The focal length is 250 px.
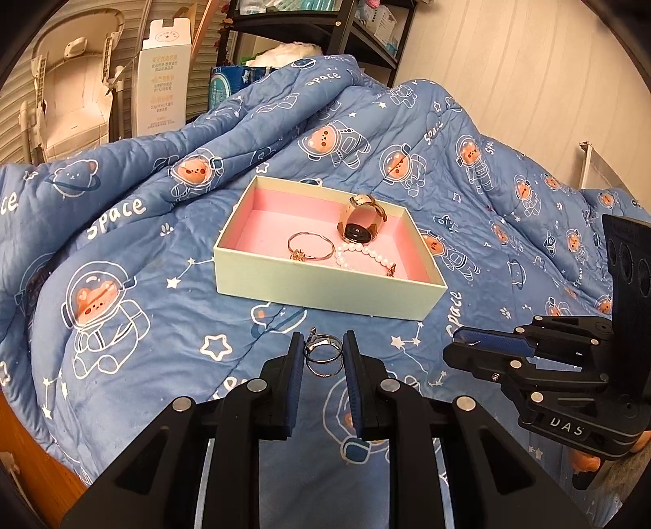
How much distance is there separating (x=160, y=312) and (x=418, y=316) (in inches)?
9.05

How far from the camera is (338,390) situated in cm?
16.4

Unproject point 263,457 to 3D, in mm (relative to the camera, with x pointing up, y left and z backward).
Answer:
(-109, 36, -116)

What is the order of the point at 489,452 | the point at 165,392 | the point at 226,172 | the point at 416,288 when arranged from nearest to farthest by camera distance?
the point at 489,452, the point at 165,392, the point at 416,288, the point at 226,172

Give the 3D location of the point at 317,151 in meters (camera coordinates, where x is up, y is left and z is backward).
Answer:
(0.186, 0.011, -0.348)

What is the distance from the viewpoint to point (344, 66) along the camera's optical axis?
1.287 ft

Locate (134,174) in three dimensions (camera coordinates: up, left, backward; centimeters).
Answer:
(11.2, 21.4, -20.4)

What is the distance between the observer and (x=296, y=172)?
357mm

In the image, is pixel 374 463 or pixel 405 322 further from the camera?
pixel 405 322

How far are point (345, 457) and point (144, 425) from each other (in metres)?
0.129

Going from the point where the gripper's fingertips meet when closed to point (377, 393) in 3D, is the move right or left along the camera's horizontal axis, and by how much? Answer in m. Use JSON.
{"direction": "right", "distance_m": 0.018}

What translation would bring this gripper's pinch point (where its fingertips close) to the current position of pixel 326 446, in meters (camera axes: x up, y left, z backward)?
(-0.074, -0.001, 0.000)

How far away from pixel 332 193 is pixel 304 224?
0.052 m

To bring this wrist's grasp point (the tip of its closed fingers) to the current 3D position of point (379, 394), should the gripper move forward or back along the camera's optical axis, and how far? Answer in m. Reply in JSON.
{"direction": "back", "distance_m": 0.054}

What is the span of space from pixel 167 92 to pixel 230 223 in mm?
435

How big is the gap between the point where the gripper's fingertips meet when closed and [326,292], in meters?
0.074

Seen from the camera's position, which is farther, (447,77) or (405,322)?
(447,77)

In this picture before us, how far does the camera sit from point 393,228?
13.04 inches

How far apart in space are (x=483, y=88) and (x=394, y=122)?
1128 mm

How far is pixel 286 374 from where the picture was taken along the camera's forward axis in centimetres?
8.8

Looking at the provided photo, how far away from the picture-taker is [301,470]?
4.52 inches

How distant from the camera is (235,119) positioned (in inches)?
13.57

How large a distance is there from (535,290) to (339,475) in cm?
43.4

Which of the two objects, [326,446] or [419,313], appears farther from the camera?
[419,313]

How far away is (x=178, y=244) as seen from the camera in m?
0.220

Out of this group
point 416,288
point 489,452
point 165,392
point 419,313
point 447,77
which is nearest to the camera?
point 489,452

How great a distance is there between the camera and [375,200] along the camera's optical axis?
0.899 ft
